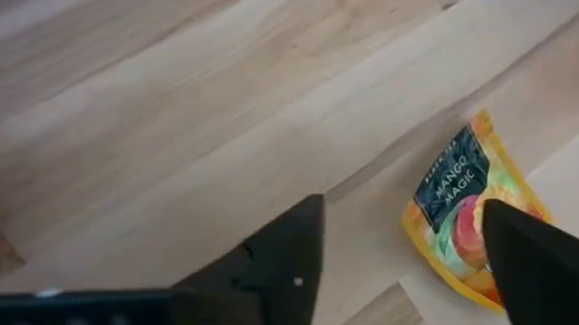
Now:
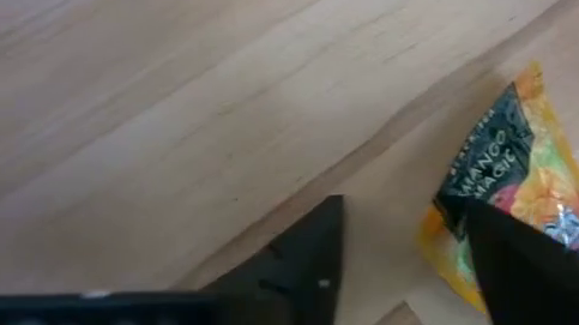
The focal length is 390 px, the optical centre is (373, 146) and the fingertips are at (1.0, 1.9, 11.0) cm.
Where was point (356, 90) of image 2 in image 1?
[362, 130]
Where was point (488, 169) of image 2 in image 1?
[454, 182]
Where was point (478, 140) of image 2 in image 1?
[445, 161]
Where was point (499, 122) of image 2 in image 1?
[460, 150]
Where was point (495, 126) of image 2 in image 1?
[458, 153]
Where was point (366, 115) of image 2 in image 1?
[367, 147]
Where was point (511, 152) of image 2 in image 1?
[471, 171]
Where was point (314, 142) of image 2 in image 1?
[334, 163]
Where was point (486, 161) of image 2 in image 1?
[452, 176]
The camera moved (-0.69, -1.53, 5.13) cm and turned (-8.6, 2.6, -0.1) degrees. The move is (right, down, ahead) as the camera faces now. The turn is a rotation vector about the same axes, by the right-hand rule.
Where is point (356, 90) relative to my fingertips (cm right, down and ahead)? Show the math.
Same point in image 1: (362, 130)
Lens distortion: small
Without the rotation = (362, 130) rotated by (8.6, -2.6, 0.1) degrees = (344, 70)
Parallax in y = 70 - 90 = -20 px
Pixels from centre = 70 - 146 = -76 px
Depth = (focal length * move down - pixels from centre * move ahead) / parallax = (390 * (-1.53) - (-76) * 5.13) / (-20) = (-596.7 - (-389.88)) / (-20) = -206.82 / (-20) = 10.3 cm
Right of the camera = (x - centre x) * depth / focal length = (356 - 373) * 10.3 / 390 = -0.4 cm
Down from the camera = (y - centre y) * depth / focal length = (90 - 146) * 10.3 / 390 = -1.5 cm
Offset = (right, down, depth) - fingertips = (-0.4, -1.5, 10.3) - (1.0, 1.9, 11.0) = (-1.4, -3.4, -0.7) cm
Would the fingertips close on that exact spot? no
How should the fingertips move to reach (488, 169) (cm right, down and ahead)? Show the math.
Same point in image 1: (454, 182)
Lens distortion: small
Without the rotation = (454, 182) rotated by (8.6, -2.6, 0.1) degrees = (435, 123)
Parallax in x = 435 - 488 = -53 px
Pixels from centre = 435 - 373 = 62 px
Depth = (focal length * move right - pixels from centre * move ahead) / parallax = (390 * (-0.69) - 62 * 5.13) / (-53) = (-269.1 - 318.06) / (-53) = -587.16 / (-53) = 11.1 cm
Right of the camera = (x - centre x) * depth / focal length = (488 - 373) * 11.1 / 390 = 3.3 cm
Down from the camera = (y - centre y) * depth / focal length = (169 - 146) * 11.1 / 390 = 0.7 cm
Offset = (right, down, depth) - fingertips = (3.3, 0.7, 11.1) - (1.0, 1.9, 11.0) = (2.3, -1.2, 0.1) cm
Would the fingertips close on that exact spot? maybe
